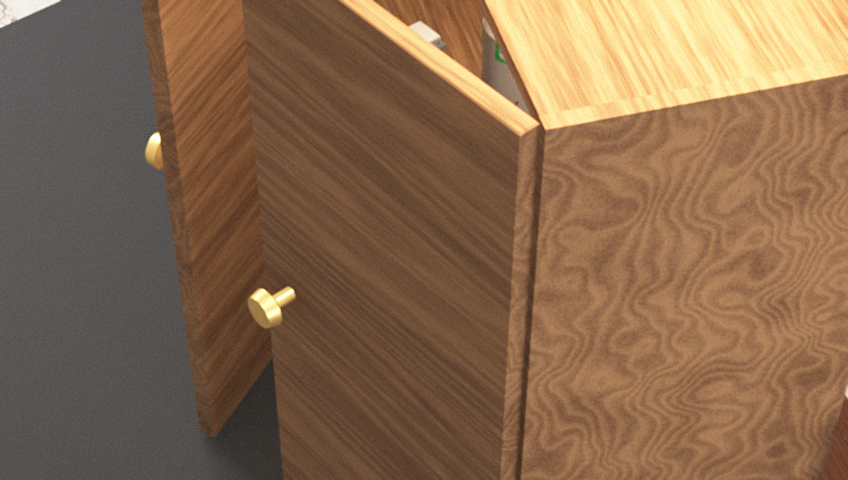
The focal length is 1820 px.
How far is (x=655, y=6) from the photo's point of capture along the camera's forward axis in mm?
992

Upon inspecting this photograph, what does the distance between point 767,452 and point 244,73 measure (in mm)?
469

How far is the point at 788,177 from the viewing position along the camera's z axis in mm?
1000

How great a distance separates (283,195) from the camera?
1.175m

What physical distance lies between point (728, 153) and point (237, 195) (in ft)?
1.734

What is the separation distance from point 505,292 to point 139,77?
36.17 inches

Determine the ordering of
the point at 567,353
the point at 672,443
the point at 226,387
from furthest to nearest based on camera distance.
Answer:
the point at 226,387
the point at 672,443
the point at 567,353

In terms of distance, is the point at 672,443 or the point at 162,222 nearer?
the point at 672,443

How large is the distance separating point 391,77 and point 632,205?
14.9cm

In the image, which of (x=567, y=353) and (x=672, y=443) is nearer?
(x=567, y=353)

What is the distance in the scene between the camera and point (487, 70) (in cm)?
128.2

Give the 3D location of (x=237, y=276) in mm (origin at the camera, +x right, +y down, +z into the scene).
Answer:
(-149, 29, 1454)

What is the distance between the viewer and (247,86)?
135.5 cm

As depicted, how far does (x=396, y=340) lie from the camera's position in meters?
1.150

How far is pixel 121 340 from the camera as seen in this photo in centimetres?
160.1

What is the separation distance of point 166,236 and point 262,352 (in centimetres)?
19.4

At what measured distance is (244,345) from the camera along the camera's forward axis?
1.515 meters

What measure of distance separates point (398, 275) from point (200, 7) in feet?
0.877

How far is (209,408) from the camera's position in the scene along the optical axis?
1.493 metres

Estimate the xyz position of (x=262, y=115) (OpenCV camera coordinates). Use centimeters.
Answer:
(-10.1, -7.8, 114.1)

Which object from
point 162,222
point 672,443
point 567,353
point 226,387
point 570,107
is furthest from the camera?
point 162,222

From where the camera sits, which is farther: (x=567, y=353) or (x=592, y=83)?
(x=567, y=353)

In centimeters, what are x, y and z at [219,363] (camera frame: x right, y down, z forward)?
(-16.6, 10.1, 147.8)
